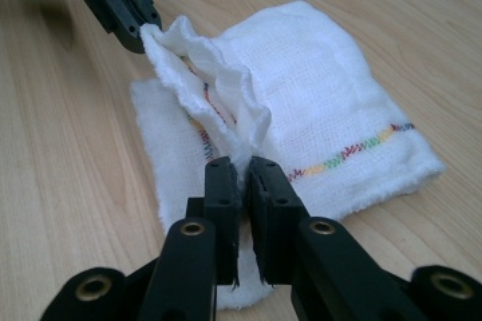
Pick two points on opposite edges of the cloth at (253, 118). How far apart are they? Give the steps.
Real size ~ 14.2 cm
Opposite edges: (142, 133), (393, 100)
Size in pixels = sqrt((393 - 142)**2 + (133 - 100)**2) = 253 px
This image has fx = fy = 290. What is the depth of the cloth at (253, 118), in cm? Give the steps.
Depth = focal length * real size / size in pixels = 290 * 14.2 / 253 = 16.3 cm
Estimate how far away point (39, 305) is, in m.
0.13
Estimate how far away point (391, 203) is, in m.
0.15
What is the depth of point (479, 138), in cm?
17.9
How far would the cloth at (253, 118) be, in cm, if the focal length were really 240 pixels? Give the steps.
Depth = focal length * real size / size in pixels = 240 * 14.2 / 253 = 13.5 cm
